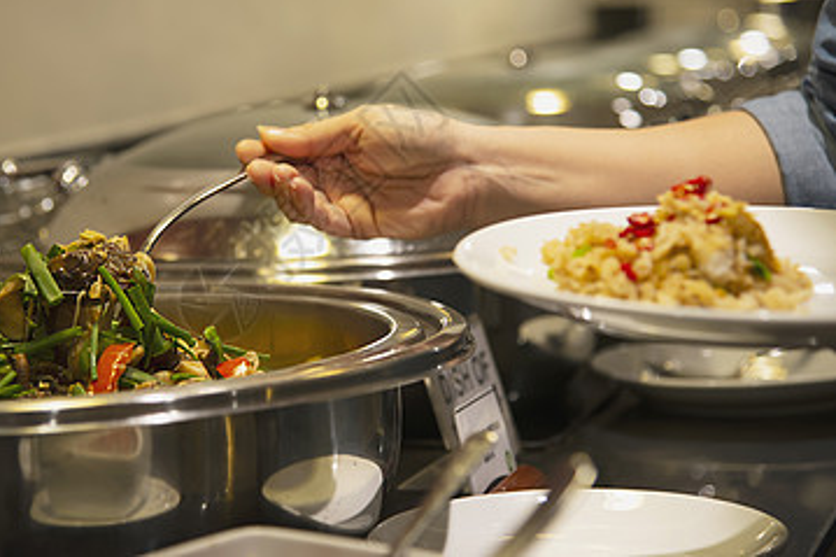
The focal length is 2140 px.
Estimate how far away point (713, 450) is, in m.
1.637
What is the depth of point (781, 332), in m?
1.184
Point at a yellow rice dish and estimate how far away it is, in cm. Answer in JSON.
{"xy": [681, 257], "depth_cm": 127.2}
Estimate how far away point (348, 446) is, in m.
1.242
